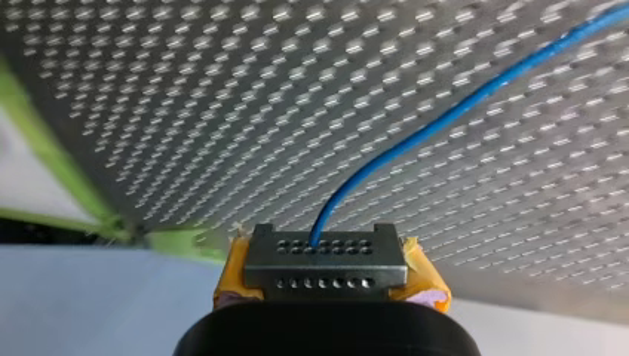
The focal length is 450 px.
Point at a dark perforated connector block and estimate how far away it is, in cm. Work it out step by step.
Position in the image: (350, 269)
Endpoints: (247, 261), (404, 261)
Span in the image = 404 − 247 = 157 px
Real span ≈ 4.0 cm
Depth = focal length × real span ÷ span in the image = 450 × 4.0 ÷ 157 = 11.5 cm
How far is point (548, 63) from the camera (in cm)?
23.5
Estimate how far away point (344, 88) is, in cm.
28.1
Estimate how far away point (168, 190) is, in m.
0.430
